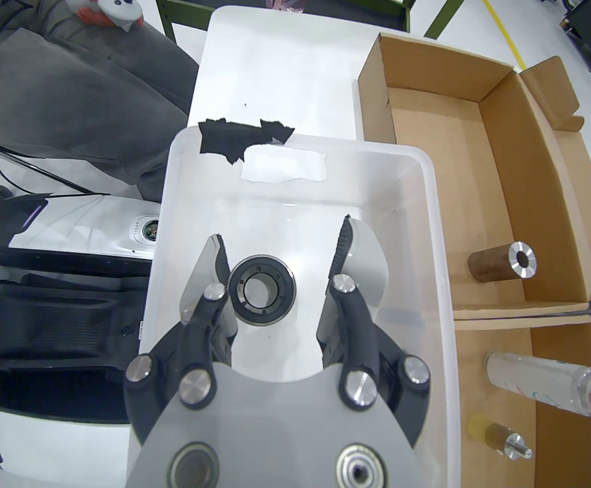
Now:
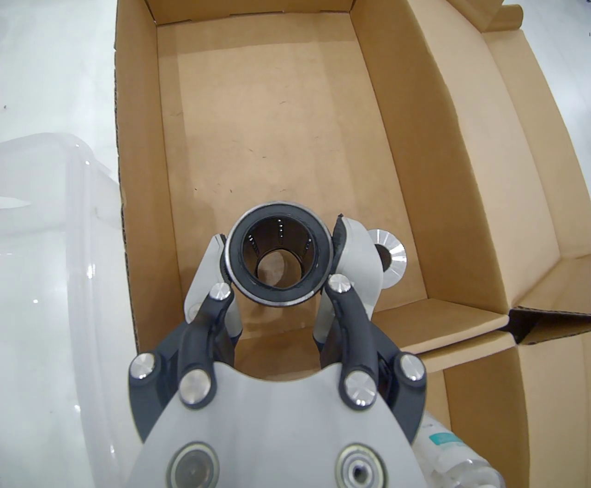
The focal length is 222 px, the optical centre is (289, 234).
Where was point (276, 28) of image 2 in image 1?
[436, 104]
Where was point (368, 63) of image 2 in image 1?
[492, 139]
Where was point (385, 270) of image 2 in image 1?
[525, 267]
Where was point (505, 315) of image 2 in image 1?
[585, 302]
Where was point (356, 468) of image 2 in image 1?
on the gripper
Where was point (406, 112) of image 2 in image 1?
[523, 177]
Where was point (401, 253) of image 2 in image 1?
[534, 259]
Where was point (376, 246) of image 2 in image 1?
[520, 252]
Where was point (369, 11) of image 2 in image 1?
[499, 108]
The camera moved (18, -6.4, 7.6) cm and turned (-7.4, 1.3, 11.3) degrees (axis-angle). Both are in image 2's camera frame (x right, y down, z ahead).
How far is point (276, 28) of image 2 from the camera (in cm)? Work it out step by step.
Same point in image 1: (436, 104)
Lens distortion: too large to triangulate
Estimated depth ≈ 21.3 cm
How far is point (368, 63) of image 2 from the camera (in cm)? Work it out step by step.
Same point in image 1: (492, 139)
Lens distortion: too large to triangulate
Estimated depth ≈ 21.1 cm
